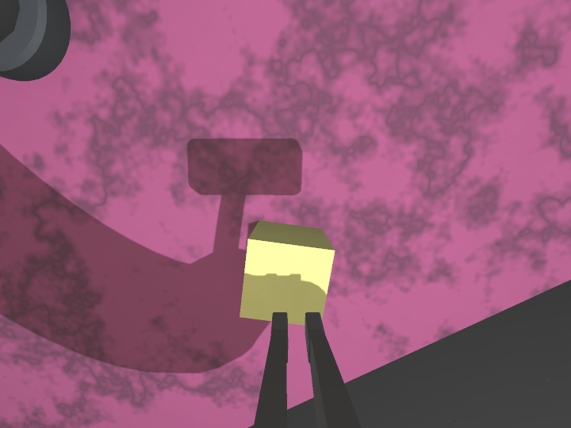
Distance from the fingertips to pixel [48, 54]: 25.5 cm.
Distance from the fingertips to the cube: 4.6 cm.
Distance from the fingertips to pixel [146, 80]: 20.8 cm.
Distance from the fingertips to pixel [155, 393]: 23.7 cm.
